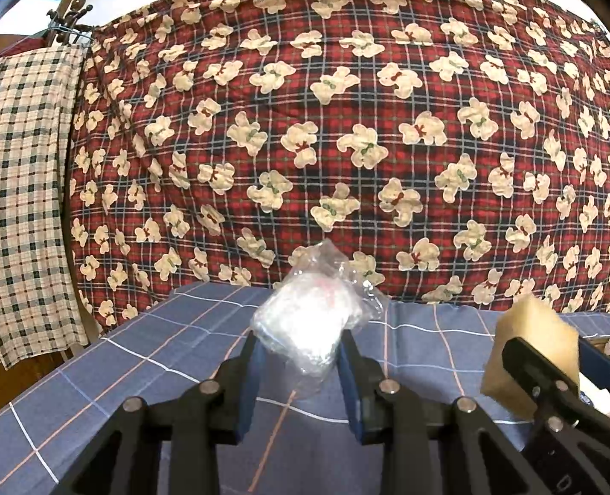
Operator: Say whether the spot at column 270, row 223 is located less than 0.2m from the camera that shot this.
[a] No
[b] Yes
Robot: [a] No
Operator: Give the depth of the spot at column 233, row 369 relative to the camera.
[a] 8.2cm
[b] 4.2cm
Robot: [a] 8.2cm
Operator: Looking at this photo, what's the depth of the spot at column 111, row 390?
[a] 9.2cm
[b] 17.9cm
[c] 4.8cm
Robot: [b] 17.9cm
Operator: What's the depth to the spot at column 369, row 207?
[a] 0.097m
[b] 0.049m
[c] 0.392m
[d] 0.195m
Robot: [c] 0.392m
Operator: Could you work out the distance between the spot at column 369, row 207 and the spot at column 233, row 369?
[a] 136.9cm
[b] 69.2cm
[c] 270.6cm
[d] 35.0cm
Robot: [d] 35.0cm
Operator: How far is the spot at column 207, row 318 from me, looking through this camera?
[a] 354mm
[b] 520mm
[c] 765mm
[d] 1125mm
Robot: [a] 354mm
